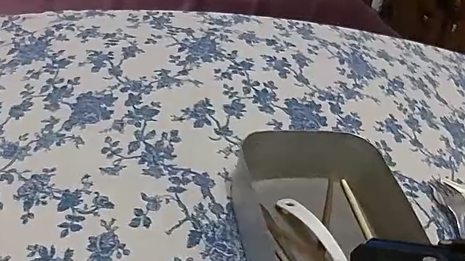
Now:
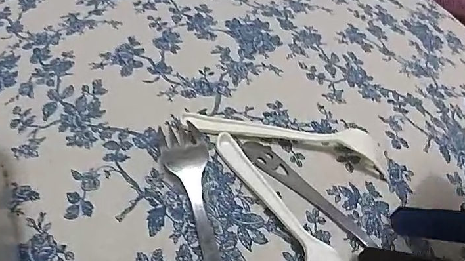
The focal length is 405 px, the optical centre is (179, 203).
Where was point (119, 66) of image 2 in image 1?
[391, 134]
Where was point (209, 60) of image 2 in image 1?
[439, 144]
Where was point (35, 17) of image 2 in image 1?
[313, 75]
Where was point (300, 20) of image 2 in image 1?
out of view
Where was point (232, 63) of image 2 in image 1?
[452, 149]
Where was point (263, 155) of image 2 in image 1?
out of view
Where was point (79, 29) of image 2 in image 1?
[353, 97]
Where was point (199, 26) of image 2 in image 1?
[426, 117]
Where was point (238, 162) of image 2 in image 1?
out of view
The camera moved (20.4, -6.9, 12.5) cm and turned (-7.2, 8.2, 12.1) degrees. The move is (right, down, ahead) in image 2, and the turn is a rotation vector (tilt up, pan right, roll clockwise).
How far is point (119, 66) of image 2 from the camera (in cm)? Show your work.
Match in image 1: (391, 134)
Lens distortion: too large to triangulate
Estimated depth ≈ 30.3 cm
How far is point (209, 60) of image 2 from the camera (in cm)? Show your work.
Match in image 1: (439, 144)
Lens distortion: too large to triangulate
Estimated depth ≈ 31.3 cm
